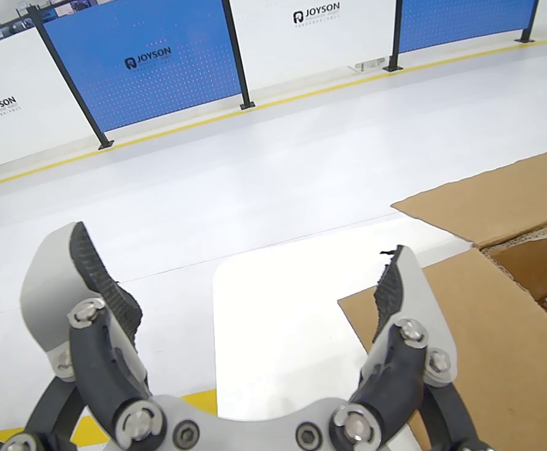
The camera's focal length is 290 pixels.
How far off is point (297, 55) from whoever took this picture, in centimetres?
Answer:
I'd estimate 257.3cm.
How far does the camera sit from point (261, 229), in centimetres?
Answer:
Looks like 148.7cm.
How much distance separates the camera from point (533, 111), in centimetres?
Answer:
200.6cm from the camera.
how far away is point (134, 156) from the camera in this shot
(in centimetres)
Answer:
Estimated at 232.5cm.
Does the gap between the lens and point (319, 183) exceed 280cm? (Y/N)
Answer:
N.
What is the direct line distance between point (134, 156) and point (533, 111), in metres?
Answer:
Around 2.911m.
